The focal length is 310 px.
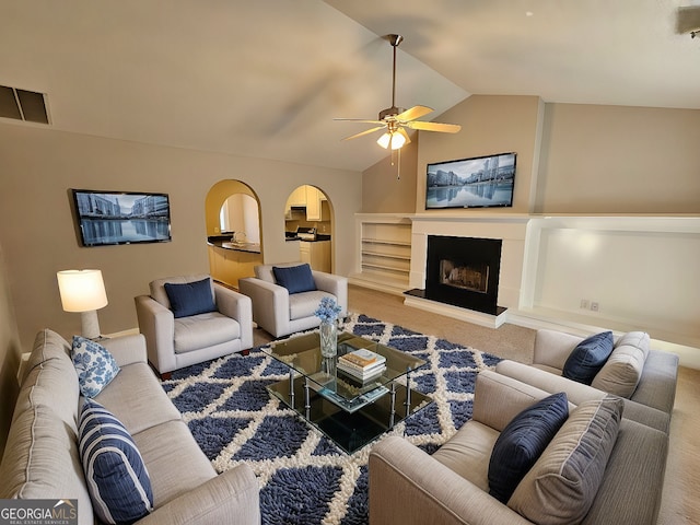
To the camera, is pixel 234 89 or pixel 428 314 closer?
pixel 234 89

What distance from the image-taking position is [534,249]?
13.2 feet

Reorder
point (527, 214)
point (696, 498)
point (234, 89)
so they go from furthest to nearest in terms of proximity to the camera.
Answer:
point (527, 214) > point (234, 89) > point (696, 498)

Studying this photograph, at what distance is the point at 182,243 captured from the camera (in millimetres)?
4113

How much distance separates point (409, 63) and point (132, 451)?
381cm

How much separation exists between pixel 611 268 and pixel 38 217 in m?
6.12

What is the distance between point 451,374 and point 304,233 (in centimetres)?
546

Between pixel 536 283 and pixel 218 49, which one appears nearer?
pixel 218 49

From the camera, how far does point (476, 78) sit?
355 cm

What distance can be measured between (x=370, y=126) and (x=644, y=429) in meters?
4.23

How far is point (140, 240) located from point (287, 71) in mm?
2580

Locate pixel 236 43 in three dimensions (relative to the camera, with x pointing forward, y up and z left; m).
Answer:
(2.66, 1.86, 0.96)

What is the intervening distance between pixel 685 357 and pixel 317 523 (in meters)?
3.66

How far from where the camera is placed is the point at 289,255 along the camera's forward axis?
5297 mm

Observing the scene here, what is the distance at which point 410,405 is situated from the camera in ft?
7.39

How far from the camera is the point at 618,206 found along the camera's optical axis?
3412 mm

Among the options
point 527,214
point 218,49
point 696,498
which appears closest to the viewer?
point 696,498

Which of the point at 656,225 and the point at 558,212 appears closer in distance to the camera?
the point at 656,225

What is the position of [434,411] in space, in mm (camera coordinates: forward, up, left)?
(2277, -1084, -616)

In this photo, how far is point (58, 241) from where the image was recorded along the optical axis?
327cm

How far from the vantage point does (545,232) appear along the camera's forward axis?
13.0ft

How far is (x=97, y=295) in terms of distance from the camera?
2283 mm

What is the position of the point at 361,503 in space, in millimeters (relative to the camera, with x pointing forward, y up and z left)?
(1578, -1214, -58)
